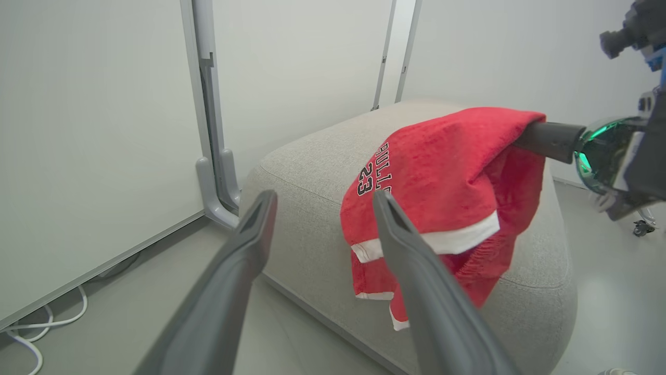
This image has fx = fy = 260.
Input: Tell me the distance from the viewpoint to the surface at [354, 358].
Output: about 50.7 cm
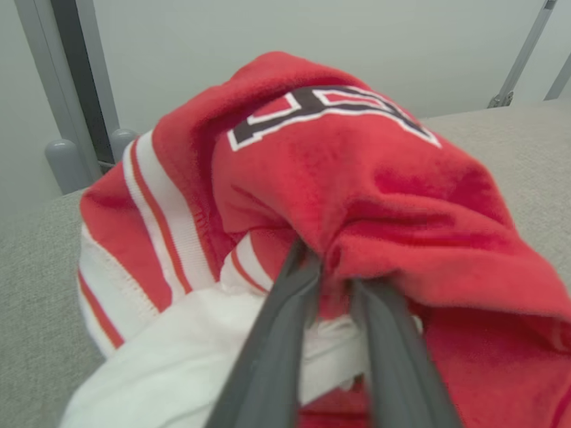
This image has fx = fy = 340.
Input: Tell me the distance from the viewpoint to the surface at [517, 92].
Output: about 92.1 cm
